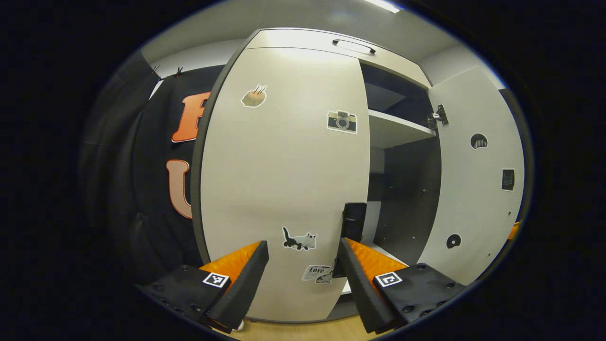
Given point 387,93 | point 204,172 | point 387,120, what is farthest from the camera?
point 387,93

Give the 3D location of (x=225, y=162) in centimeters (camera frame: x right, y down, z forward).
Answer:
(-10.8, -1.6, 19.3)

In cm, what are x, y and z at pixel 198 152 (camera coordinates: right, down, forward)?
(-15.5, -3.4, 18.6)

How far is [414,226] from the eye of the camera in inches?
13.06

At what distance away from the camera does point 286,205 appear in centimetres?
20.0

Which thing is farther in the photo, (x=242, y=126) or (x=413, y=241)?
(x=413, y=241)

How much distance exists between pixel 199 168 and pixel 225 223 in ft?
0.33

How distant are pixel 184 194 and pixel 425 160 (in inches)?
36.72

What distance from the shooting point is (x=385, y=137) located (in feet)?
1.28

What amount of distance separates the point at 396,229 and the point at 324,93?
50.7 centimetres

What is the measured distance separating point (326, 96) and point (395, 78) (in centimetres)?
28.8

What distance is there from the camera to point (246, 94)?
0.20 meters

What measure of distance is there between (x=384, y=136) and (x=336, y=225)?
1.079 feet

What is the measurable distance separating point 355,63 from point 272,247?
416 millimetres

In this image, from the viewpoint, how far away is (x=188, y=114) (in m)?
0.54

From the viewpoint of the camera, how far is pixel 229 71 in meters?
0.20

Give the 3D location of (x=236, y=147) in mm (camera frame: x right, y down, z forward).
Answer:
(-93, -40, 196)

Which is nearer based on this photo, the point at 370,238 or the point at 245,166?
the point at 245,166

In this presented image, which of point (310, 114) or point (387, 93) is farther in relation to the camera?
point (387, 93)

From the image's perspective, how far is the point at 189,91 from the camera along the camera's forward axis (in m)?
0.54

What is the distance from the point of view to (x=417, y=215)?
13.08 inches

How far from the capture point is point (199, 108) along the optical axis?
1.794 feet

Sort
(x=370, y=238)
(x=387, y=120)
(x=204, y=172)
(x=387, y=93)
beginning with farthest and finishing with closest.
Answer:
(x=370, y=238) > (x=387, y=93) > (x=387, y=120) > (x=204, y=172)
